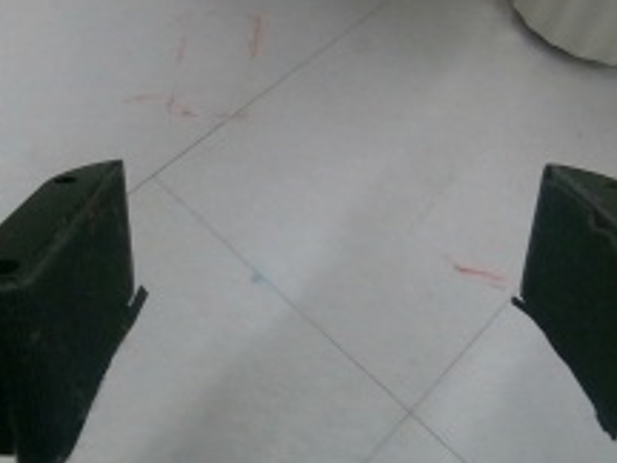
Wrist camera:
The range from the camera to pixel <515, 172> is 179 millimetres.
The distance from pixel <552, 355> to pixel <4, 192> is 148 millimetres.
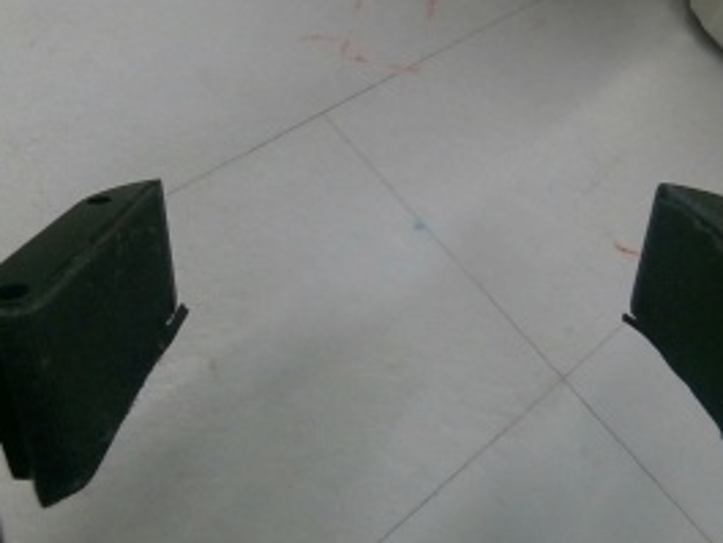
The range from the camera to pixel <544, 508> is 120 millimetres.
The distance from pixel <456, 500> to pixel <544, 508> is 18 millimetres.
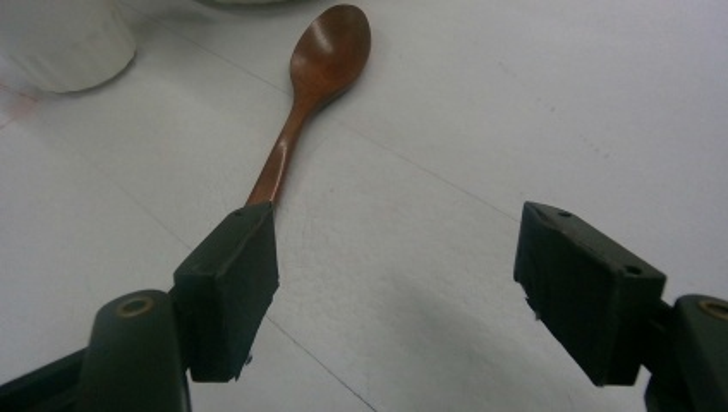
The range from the camera to pixel <337, 28> is 205 millimetres.
The distance from pixel <337, 28> to pixel <81, 320> is 182 millimetres.
